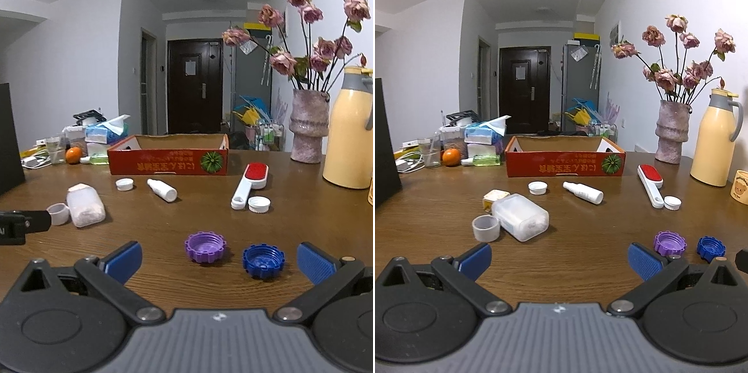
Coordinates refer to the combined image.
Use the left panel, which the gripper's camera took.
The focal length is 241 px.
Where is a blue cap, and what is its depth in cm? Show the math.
Location: (263, 260)
Edges: (242, 258), (284, 265)
Span in the image = √((284 − 242)² + (265 − 258)²) = 43 px
Actual span ≈ 5.3 cm
Distance from the camera = focal length × actual span ÷ span in the image = 241 × 5.3 ÷ 43 = 29.7 cm
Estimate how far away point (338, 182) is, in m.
0.563
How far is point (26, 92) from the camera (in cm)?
259.4
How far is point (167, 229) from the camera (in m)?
0.382
